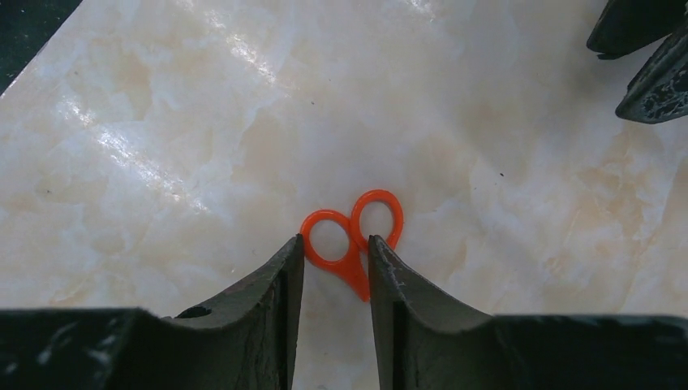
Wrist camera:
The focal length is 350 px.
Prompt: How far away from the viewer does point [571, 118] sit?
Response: approx. 15.4 cm

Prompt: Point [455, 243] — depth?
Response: approx. 16.0 cm

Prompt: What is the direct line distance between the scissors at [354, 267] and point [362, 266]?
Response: approx. 0.3 cm

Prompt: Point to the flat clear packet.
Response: not in view

